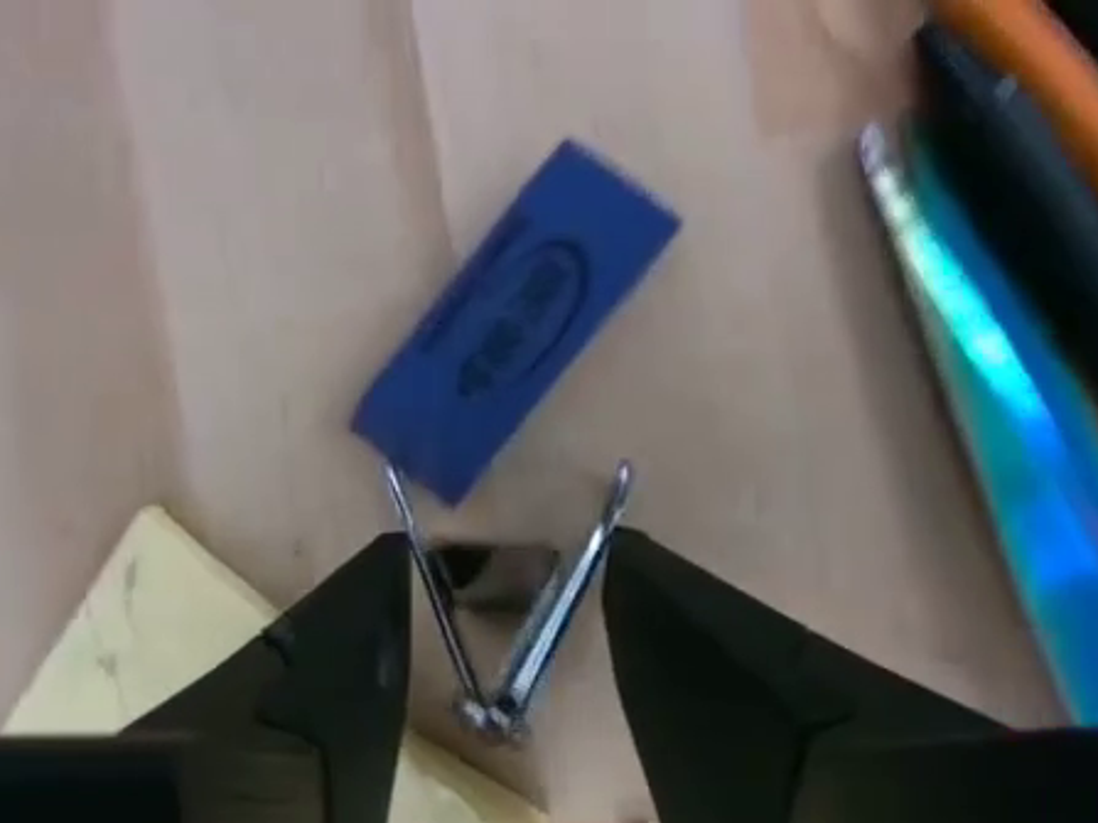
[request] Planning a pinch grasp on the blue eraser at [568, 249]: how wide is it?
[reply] ~1.9 cm.
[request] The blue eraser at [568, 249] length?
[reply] ~4.8 cm.
